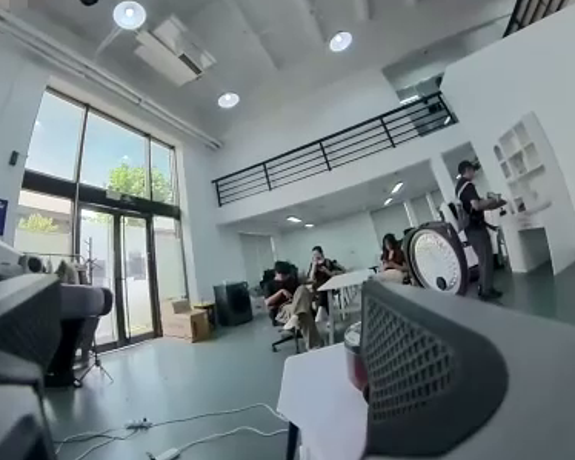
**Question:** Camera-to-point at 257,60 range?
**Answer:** Around 5.1 m

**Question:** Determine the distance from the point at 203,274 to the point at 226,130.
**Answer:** Around 4.3 m

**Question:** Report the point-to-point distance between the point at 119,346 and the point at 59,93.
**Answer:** Around 4.8 m

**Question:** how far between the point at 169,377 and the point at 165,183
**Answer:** Around 4.2 m

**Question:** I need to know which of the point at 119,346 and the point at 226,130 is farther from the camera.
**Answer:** The point at 226,130

